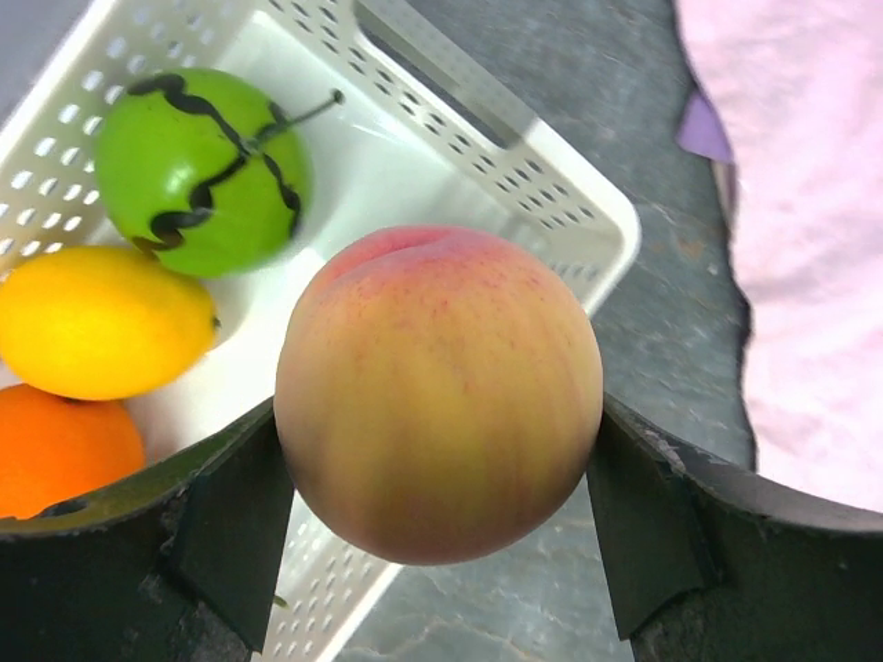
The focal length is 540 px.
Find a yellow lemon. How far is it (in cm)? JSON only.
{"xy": [100, 324], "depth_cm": 20.9}
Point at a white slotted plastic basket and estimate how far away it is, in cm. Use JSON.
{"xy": [400, 157], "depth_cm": 27.7}
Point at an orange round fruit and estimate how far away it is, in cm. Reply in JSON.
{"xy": [65, 448], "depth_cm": 21.7}
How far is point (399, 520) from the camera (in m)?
0.099
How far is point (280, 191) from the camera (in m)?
0.207
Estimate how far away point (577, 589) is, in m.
0.329
